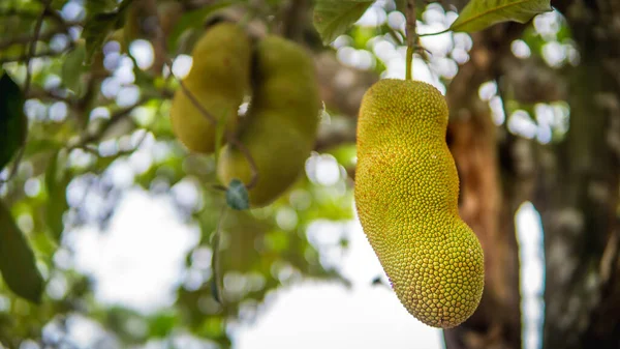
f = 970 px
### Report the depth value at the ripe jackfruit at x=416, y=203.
Approximately 4.3 feet.

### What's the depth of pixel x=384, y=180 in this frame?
Approximately 4.4 feet.

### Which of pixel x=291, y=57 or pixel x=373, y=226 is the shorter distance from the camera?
Pixel x=373, y=226.

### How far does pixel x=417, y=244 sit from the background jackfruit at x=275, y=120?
Approximately 2.1 feet.

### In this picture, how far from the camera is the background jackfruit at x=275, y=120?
Approximately 6.1 feet.

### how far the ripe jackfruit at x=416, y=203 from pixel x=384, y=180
Approximately 0.2 feet.

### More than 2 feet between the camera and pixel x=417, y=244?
Yes.

